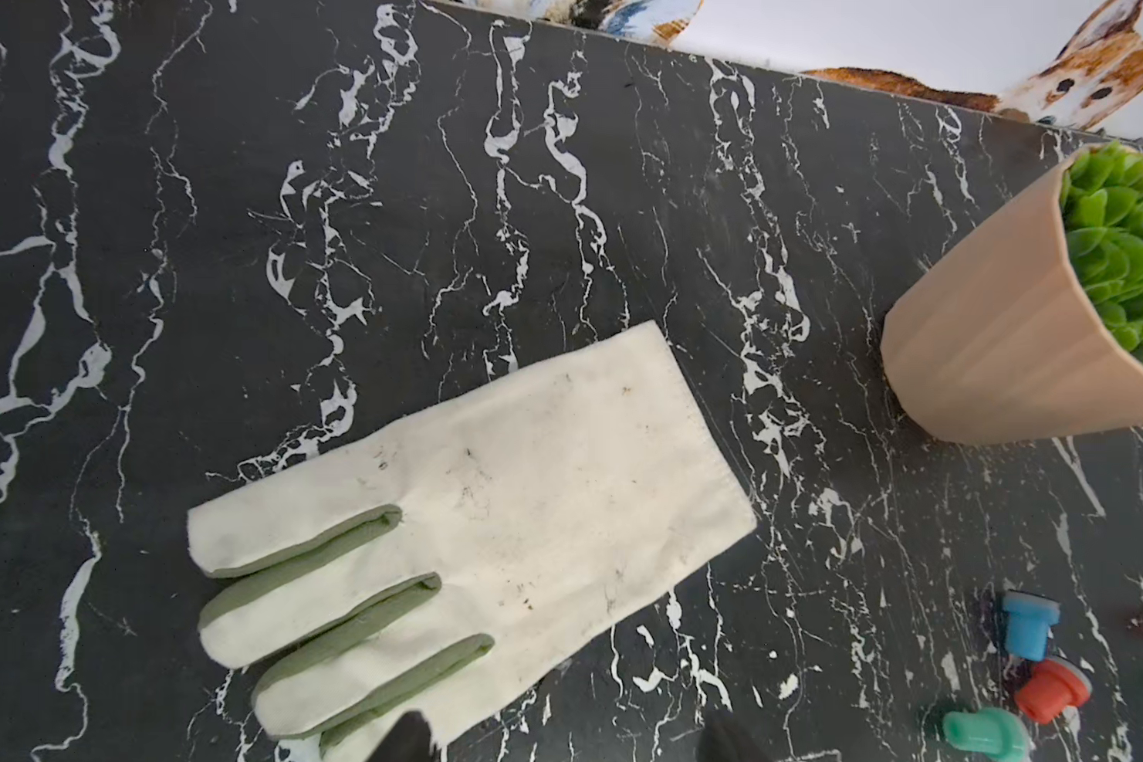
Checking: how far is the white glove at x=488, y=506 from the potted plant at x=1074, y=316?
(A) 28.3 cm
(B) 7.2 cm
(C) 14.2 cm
A
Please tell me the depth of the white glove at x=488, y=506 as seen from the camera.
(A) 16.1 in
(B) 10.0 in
B
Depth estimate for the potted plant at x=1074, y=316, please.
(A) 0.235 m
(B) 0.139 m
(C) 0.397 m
A
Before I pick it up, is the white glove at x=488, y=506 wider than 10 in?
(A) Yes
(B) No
B
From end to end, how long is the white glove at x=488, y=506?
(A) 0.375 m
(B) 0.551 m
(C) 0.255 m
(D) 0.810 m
C
